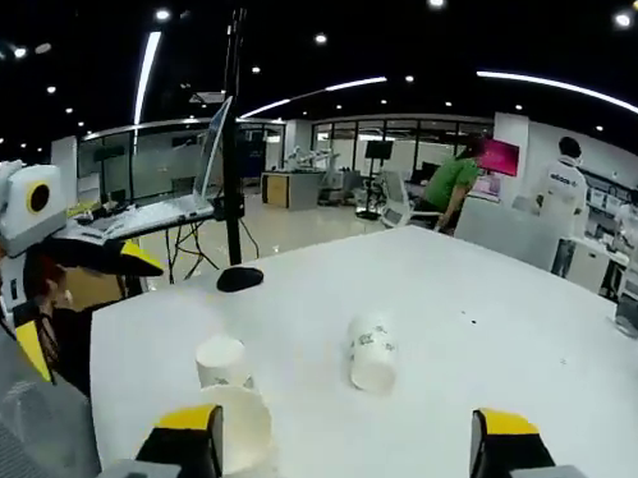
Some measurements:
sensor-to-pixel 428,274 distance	64.2 centimetres
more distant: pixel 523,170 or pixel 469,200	pixel 523,170
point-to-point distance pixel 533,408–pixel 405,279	41.9 centimetres
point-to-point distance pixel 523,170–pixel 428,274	466.6 centimetres
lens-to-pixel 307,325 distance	42.0 centimetres
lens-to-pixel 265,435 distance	12.6 centimetres
